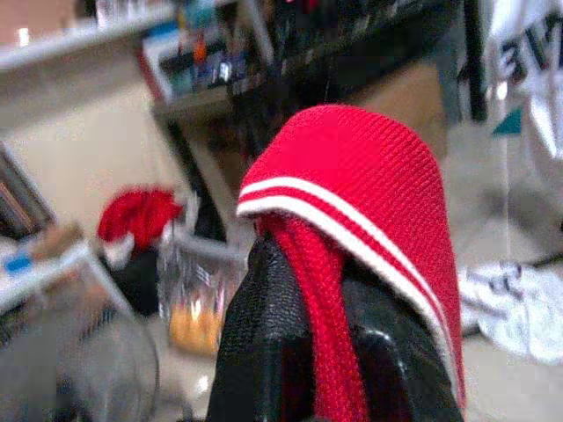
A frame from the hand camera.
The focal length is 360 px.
**Question:** I'd like the distance from the camera to the red garment at <369, 229>. Give it in centimeters. Just the number.
**Answer:** 6.6

**Question:** Can you measure pixel <25, 254> to pixel <428, 341>, in centimeters? Just the number.
**Answer:** 131.2

**Question:** Quick one: depth of pixel <342, 161>, in centimeters? Just the number.
**Answer:** 7.4

**Question:** Quick one: depth of pixel <25, 254>, in centimeters? Just the number.
**Answer:** 108.2

**Question:** Say how far the red garment at <369, 229> is from pixel <546, 112>. Give it in centimeters. Just the number.
**Answer:** 87.0

